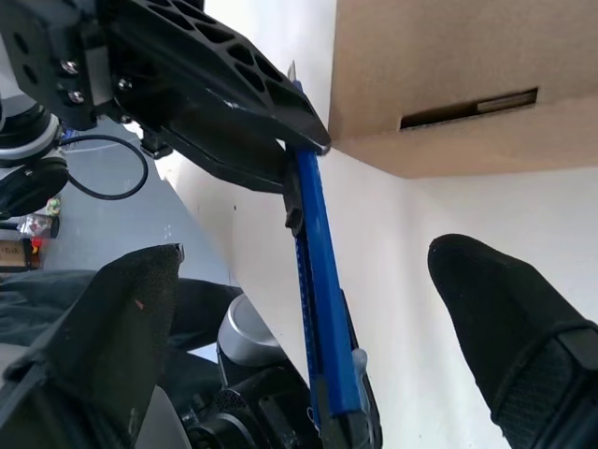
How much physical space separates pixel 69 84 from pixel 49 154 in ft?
0.72

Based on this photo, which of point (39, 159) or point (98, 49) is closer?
point (98, 49)

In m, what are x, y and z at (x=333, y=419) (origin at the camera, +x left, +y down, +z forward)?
(-0.008, 0.038, 0.071)

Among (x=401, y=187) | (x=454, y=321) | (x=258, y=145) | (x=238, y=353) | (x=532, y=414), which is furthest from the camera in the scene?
(x=238, y=353)

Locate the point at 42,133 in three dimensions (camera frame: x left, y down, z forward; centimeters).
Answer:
(18.4, -6.6, 27.1)

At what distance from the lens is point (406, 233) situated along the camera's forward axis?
0.584 feet

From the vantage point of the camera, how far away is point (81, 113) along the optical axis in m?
0.12

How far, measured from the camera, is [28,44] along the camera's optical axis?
0.10 meters

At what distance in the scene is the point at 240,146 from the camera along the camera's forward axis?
0.12 metres

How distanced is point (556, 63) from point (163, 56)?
9.4 centimetres

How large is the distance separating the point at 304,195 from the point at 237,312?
337 millimetres

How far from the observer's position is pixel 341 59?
12.2 centimetres

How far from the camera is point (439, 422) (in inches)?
6.21

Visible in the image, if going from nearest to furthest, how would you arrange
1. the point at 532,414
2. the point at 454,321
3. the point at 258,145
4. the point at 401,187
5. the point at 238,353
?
the point at 532,414 → the point at 454,321 → the point at 258,145 → the point at 401,187 → the point at 238,353

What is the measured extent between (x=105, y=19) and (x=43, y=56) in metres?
0.02

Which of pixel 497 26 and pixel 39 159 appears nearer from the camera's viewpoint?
pixel 497 26

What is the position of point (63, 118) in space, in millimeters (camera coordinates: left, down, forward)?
(75, -35, 121)

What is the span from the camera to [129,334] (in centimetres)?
6.5

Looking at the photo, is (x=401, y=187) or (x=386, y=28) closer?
(x=386, y=28)

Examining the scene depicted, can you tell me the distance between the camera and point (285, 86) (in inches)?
4.17

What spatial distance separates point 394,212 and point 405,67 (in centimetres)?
9.0

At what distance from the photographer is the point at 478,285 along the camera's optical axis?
76 mm

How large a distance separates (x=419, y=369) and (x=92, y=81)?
17.0cm
